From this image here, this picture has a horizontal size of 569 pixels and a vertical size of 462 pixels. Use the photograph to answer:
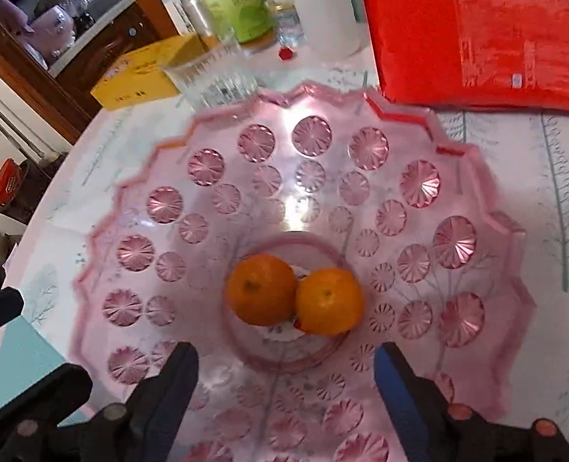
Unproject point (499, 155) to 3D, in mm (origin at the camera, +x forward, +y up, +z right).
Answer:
(220, 67, 177)

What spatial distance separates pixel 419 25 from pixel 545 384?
267 millimetres

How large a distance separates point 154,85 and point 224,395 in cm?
39.6

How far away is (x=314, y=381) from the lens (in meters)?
0.186

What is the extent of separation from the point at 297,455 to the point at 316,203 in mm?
167

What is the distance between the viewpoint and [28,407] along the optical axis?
0.070 metres

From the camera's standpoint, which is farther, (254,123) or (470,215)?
(254,123)

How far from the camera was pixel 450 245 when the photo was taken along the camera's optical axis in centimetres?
16.2

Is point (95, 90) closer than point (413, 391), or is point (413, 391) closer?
point (413, 391)

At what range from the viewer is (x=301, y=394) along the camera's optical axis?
0.184 m

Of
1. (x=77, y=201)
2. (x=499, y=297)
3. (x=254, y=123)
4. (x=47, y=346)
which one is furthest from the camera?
(x=77, y=201)

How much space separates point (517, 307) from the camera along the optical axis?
0.111 metres

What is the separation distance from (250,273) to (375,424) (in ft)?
0.363

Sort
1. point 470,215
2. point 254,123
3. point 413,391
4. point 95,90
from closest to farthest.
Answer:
point 413,391 → point 470,215 → point 254,123 → point 95,90

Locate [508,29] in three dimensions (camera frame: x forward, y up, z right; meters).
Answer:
(0.168, 0.163, 0.171)

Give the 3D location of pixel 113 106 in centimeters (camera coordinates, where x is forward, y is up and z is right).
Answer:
(45.1, 21.1, -28.0)

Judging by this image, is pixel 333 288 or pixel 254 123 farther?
pixel 254 123

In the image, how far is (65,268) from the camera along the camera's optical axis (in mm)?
315

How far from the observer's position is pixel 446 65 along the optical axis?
20.9cm

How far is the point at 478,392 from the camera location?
105 mm

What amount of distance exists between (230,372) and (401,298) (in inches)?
4.88

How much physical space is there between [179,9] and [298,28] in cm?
21.8

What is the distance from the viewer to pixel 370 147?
0.674ft
